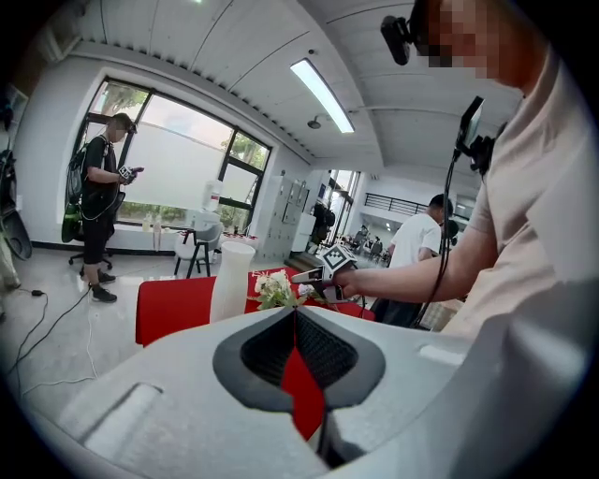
From where the picture was taken, the point at (285, 149) is about 3.0 metres away.
The point at (279, 243) and the point at (320, 209) sit about 1.5 metres from each other.
From where the picture was taken, the point at (196, 210) is about 2.4 metres away.
Out of the point at (238, 117) and the point at (320, 209), closest to the camera is the point at (238, 117).
